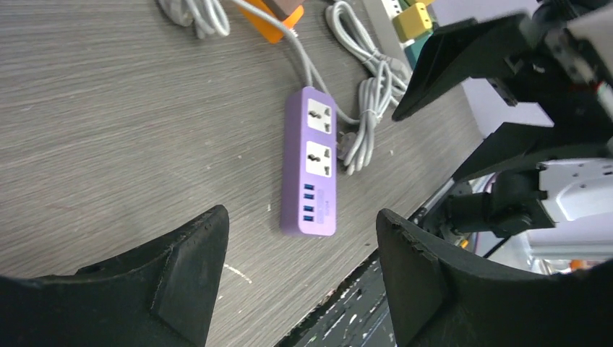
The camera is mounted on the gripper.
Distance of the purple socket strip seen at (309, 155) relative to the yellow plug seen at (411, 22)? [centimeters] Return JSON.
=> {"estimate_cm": 29.4}
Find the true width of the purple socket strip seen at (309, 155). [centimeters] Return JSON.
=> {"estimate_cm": 5.6}
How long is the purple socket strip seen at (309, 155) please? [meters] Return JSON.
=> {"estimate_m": 0.157}
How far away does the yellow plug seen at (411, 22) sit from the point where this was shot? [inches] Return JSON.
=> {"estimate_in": 18.2}
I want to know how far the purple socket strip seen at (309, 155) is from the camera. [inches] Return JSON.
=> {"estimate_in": 12.7}
